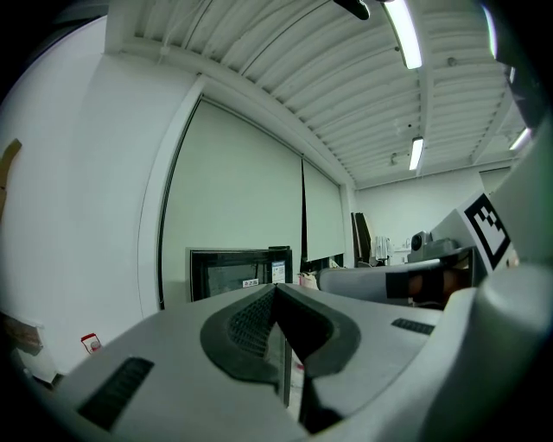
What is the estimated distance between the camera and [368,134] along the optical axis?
1.88 metres

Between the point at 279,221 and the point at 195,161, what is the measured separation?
1119 millimetres

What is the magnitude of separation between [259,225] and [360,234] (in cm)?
295.1

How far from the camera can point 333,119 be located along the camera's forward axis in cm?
170.8

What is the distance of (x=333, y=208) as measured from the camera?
9.448ft

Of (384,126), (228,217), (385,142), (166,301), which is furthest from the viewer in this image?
(385,142)

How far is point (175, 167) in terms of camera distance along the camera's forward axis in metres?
0.85

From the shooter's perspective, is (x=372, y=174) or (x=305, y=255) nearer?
(x=305, y=255)

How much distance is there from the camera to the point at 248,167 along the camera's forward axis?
137.8 centimetres

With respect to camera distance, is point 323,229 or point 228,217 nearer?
point 228,217

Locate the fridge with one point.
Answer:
[239,274]

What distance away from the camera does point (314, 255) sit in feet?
6.90

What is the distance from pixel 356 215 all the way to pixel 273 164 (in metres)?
2.78

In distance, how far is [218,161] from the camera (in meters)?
1.13

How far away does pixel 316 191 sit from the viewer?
241.2 centimetres

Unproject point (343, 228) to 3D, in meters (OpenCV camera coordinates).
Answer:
(1.785, 0.207, 3.231)

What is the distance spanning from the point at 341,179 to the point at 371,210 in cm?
146.2

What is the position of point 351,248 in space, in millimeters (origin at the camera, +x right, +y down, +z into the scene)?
(1956, 721, 3090)
